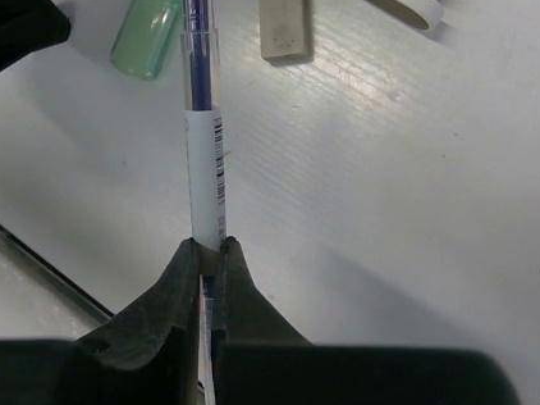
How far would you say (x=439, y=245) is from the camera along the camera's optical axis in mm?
221

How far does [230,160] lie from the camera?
245 mm

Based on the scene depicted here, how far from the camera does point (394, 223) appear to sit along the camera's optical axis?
0.225m

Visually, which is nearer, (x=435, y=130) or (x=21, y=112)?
(x=435, y=130)

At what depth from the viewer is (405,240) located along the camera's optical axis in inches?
8.85

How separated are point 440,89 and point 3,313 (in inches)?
10.50

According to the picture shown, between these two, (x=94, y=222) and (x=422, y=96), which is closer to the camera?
(x=422, y=96)

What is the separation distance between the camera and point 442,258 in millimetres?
221

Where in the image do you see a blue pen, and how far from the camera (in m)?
(202, 141), 0.129 m

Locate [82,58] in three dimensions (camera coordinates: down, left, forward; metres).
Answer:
(-0.079, 0.103, 0.266)

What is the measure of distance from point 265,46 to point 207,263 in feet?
0.444

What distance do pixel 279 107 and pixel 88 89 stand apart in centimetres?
10.9

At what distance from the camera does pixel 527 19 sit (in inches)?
8.04

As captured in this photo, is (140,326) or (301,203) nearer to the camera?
(140,326)

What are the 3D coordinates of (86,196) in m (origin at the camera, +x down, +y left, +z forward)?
(-0.003, 0.102, 0.272)

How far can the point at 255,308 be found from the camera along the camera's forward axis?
0.094 m

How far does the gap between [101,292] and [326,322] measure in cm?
12.5

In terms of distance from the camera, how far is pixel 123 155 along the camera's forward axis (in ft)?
0.862
